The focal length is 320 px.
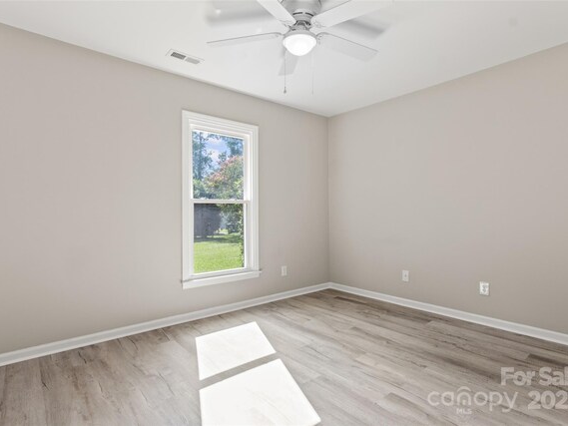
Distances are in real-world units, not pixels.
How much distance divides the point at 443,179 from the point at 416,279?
1197mm

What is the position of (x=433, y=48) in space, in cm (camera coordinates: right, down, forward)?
(130, -143, 281)

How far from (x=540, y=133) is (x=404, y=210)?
1.49 metres

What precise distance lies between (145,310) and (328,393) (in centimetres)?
196

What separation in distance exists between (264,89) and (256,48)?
94 cm

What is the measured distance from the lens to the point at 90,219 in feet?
9.23

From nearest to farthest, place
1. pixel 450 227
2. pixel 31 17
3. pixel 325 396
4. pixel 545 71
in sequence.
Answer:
1. pixel 325 396
2. pixel 31 17
3. pixel 545 71
4. pixel 450 227

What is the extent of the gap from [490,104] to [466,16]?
1.12m

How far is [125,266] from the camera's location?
3.00 meters

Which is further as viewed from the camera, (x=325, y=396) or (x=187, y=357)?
(x=187, y=357)

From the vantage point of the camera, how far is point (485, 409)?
185 cm

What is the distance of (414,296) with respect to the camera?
3.80 meters

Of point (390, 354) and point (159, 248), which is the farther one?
point (159, 248)

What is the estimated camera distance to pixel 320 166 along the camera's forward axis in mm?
4773

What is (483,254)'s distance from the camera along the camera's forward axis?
3.24 meters

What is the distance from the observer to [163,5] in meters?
2.24

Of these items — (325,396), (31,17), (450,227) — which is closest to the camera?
(325,396)

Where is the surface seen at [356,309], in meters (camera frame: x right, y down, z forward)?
(0.84, 1.12, 3.73)

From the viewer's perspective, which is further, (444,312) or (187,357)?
(444,312)

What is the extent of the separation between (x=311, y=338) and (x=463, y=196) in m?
2.15

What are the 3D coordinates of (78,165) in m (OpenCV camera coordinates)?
(-1.75, -0.41, 2.76)

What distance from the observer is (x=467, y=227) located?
3.36 meters

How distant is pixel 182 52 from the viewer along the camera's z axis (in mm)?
2865
